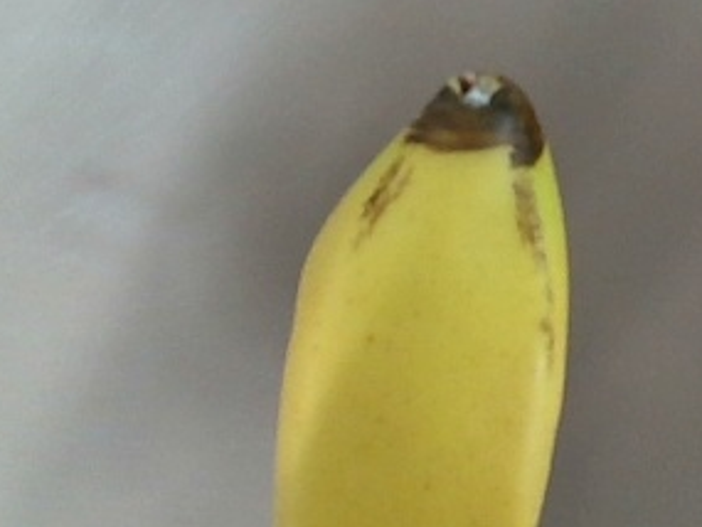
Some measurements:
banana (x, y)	(422,446)
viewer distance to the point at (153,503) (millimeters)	259
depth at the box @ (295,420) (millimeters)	Not in the image.
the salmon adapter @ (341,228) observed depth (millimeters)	Not in this picture.
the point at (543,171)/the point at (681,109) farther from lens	point at (681,109)
